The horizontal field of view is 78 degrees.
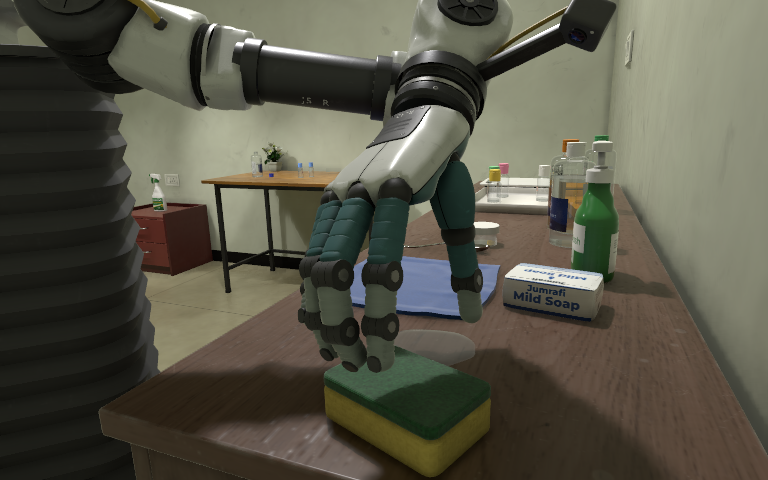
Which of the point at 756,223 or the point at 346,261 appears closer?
the point at 346,261

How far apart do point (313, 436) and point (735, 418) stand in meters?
0.27

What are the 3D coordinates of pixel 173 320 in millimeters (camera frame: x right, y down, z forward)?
(-1123, 429, 2540)

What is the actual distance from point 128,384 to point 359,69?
58.7 centimetres

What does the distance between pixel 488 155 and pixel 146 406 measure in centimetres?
256.0

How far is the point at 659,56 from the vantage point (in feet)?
2.89

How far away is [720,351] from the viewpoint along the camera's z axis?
411 millimetres

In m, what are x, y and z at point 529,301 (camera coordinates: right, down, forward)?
(0.149, 0.063, 0.487)

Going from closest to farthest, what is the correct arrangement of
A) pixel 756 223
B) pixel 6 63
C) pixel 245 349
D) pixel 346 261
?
1. pixel 346 261
2. pixel 756 223
3. pixel 245 349
4. pixel 6 63

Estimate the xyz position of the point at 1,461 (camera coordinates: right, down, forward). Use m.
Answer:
(-0.513, 0.297, 0.639)

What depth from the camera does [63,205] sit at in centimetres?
61.0

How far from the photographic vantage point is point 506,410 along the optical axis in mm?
325

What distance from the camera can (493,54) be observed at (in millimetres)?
330

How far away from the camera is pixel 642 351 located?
0.40 meters

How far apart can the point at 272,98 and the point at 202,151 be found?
3333 millimetres

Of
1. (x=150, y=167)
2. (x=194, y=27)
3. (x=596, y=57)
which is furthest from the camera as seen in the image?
(x=150, y=167)

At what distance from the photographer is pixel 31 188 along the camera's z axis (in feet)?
1.92

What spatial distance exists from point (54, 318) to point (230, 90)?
453 millimetres

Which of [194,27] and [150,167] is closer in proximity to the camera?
[194,27]

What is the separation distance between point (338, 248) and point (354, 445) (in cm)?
13.2

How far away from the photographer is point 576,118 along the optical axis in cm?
249.5

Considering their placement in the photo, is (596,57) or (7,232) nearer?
(7,232)

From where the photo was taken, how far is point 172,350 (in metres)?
2.20
